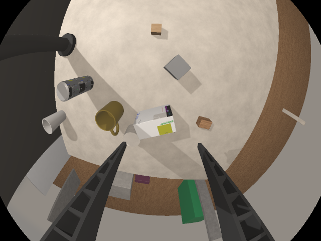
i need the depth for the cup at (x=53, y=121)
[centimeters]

Somewhere near 27.9cm.

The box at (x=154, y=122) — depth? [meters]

Somewhere near 0.279m.

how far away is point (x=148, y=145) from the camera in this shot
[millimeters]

Approximately 429mm.

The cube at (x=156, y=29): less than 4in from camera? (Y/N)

N

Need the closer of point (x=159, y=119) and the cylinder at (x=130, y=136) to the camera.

Pretty sure it's point (x=159, y=119).

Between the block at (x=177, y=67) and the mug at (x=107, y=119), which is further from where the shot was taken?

Probably the mug.

